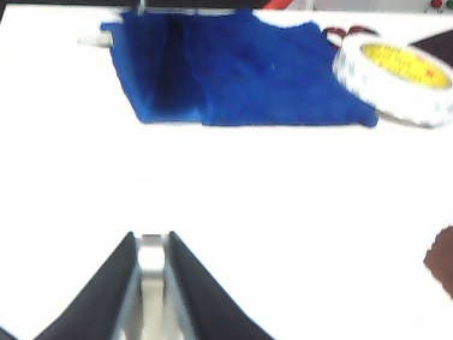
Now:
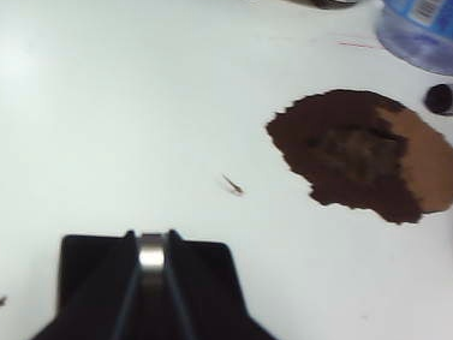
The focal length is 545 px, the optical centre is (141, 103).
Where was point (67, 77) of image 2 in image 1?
[271, 234]
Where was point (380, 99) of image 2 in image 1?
out of view
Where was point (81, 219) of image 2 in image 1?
out of view
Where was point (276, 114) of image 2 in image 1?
[428, 251]
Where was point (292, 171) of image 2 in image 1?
[452, 298]
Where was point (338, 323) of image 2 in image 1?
out of view
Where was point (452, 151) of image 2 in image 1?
out of view
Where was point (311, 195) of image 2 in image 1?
out of view
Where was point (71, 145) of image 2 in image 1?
[299, 298]
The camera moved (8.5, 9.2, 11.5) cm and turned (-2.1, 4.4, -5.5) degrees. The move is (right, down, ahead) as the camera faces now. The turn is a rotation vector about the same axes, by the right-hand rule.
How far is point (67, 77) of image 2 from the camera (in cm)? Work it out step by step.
In image 1: (271, 234)
Lens distortion: small
Without the rotation = (271, 234) rotated by (2.1, -4.4, 5.5) degrees = (215, 221)
Shift in x = 215 - 67 = 148 px
Pixels from centre = 215 - 141 = 74 px
Depth = (focal length * move right - pixels from centre * move ahead) / shift = (545 * 8.5 - 74 * 11.5) / 148 = (4632.5 - 851) / 148 = 3781.5 / 148 = 25.6 cm
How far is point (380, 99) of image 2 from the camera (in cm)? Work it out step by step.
In image 1: out of view, so can't triangulate
Estimated depth ~ 29.0 cm
